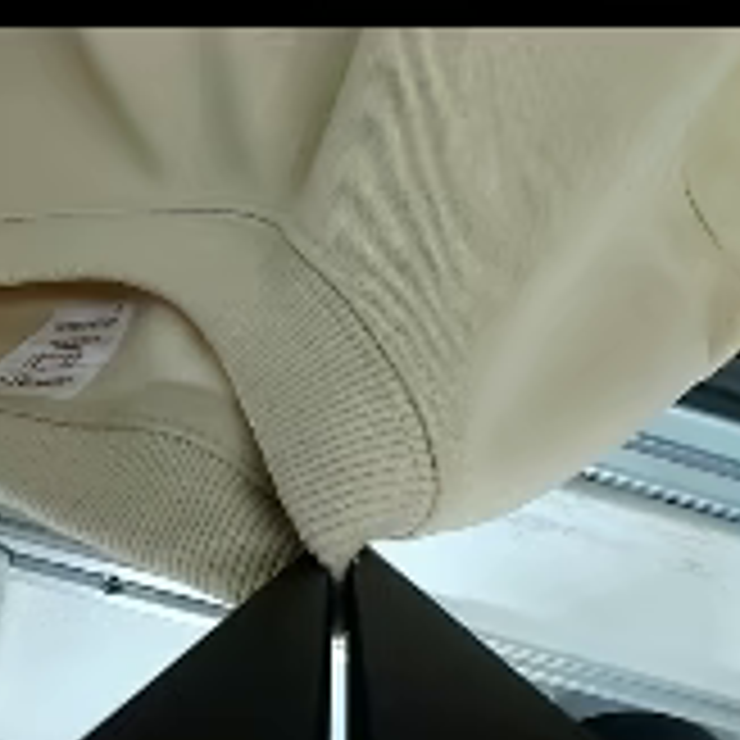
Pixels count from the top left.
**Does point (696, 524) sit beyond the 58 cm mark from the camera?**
no

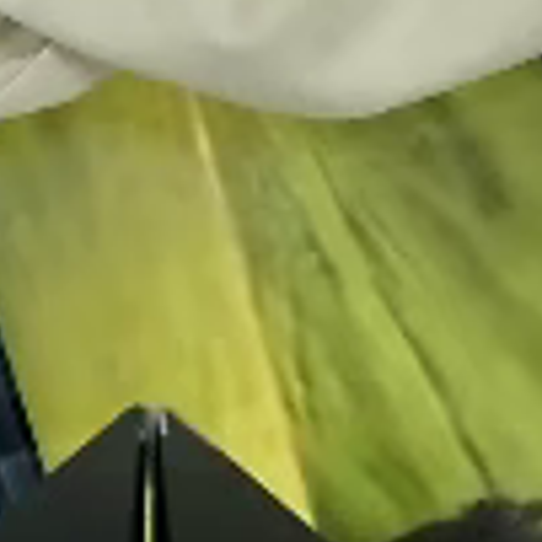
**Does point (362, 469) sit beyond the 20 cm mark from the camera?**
yes

